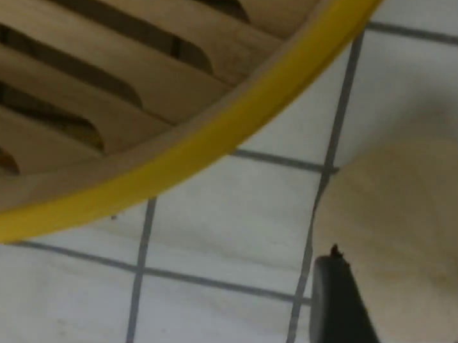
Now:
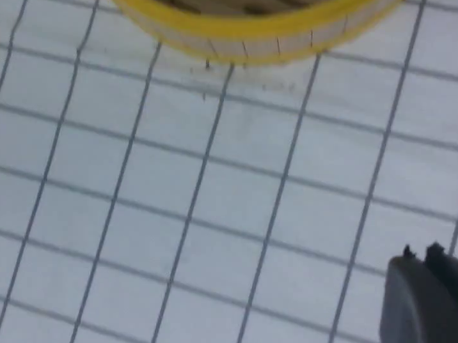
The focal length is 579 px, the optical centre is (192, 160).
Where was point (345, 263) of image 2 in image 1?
out of view
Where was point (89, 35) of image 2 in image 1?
out of view
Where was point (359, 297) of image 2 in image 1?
out of view
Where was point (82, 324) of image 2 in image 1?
out of view
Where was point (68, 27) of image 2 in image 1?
out of view
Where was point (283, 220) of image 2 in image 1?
out of view
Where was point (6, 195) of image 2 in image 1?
out of view
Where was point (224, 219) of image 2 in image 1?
out of view
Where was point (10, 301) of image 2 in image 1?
out of view
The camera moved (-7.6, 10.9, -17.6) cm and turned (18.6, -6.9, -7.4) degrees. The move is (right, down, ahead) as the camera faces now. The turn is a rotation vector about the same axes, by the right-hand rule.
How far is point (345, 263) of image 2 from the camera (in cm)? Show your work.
In image 1: out of view, so can't triangulate
Estimated depth ≈ 33.2 cm
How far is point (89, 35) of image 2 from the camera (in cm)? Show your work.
In image 1: out of view, so can't triangulate
Estimated depth ≈ 39.0 cm
